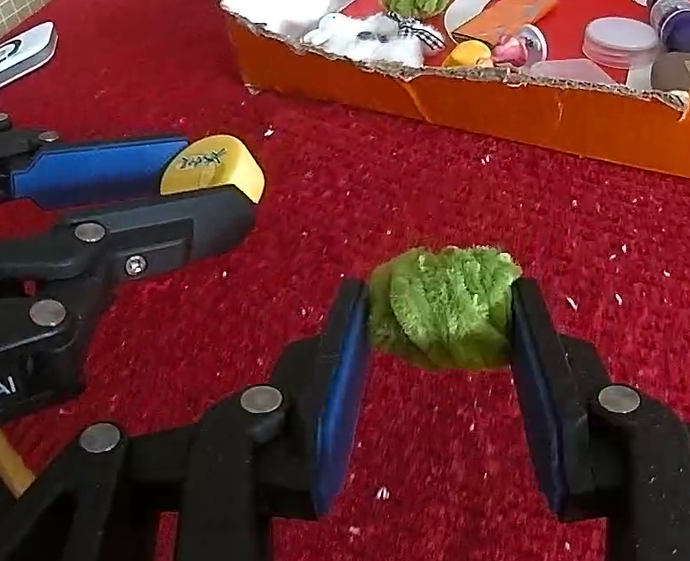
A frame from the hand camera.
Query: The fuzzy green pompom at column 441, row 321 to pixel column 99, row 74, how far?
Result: 304 mm
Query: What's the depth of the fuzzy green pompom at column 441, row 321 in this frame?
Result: 102 mm
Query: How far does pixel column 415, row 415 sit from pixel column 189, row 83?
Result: 218 mm
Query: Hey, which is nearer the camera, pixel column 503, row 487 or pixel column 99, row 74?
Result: pixel column 503, row 487
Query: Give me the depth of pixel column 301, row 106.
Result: 243 mm
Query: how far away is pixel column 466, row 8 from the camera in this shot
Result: 277 mm
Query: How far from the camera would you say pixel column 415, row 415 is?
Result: 149 mm
